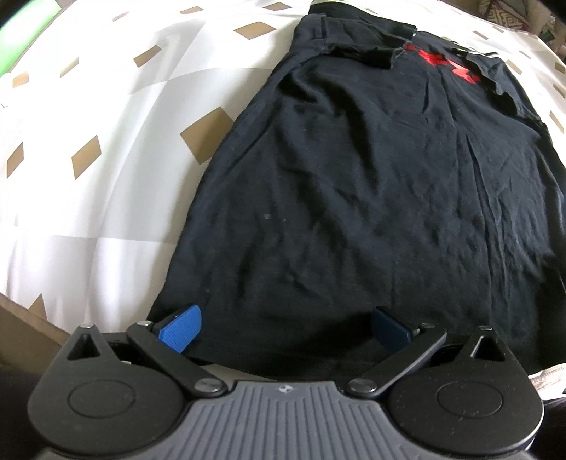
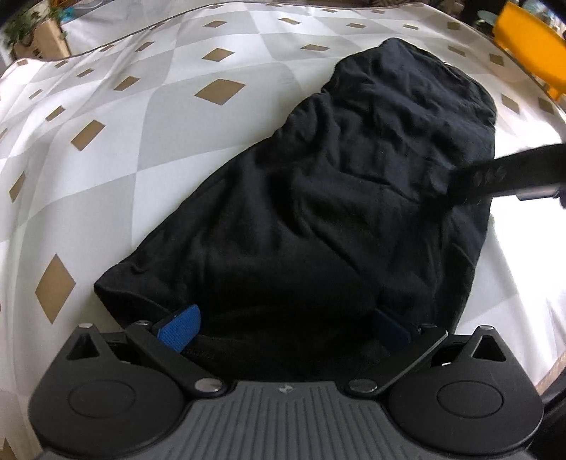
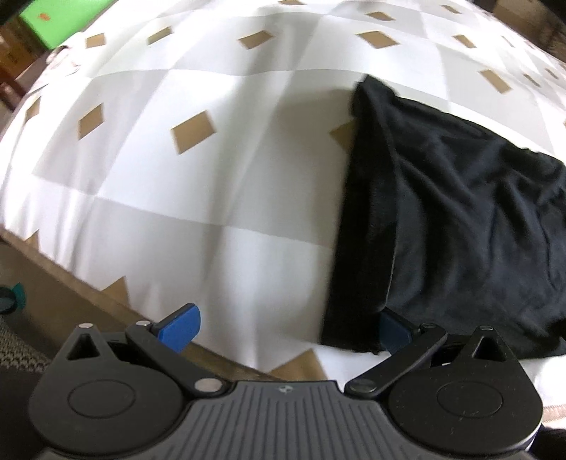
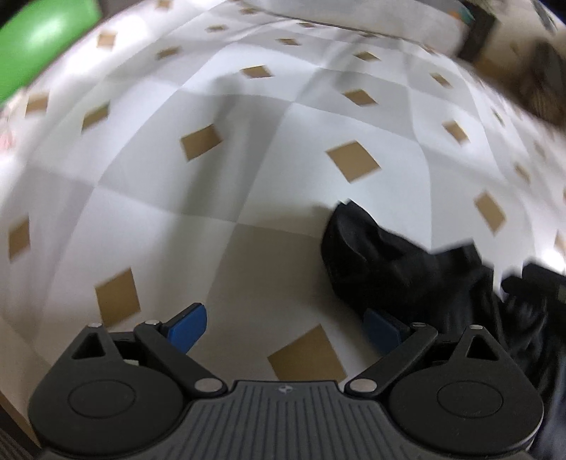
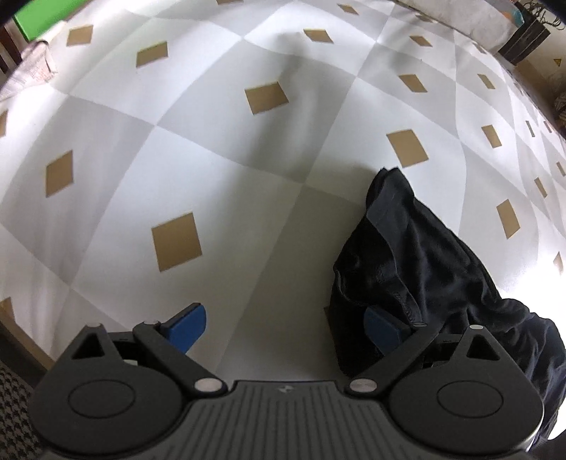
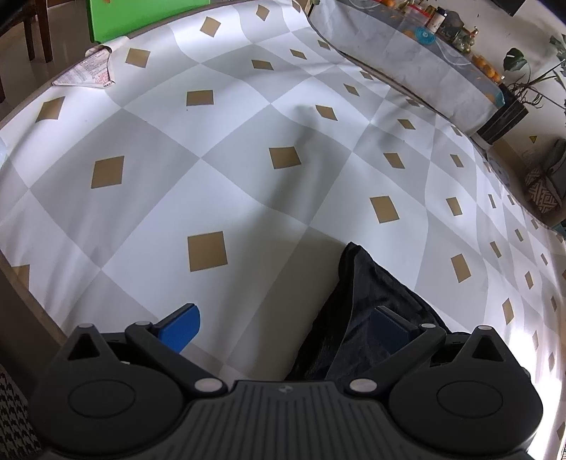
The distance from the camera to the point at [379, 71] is 49 in.
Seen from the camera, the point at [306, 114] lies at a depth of 18 in.
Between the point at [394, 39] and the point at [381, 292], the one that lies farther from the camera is the point at [394, 39].
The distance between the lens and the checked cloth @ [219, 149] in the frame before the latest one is 10 in.
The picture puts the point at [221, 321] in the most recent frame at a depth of 10 in.
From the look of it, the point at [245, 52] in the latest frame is 18 in from the camera.
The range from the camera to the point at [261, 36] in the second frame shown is 15 in.
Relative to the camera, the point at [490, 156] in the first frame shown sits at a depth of 7 in.
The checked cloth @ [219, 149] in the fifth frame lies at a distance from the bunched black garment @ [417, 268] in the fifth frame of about 8 in.
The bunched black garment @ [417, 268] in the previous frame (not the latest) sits 8 in from the camera.
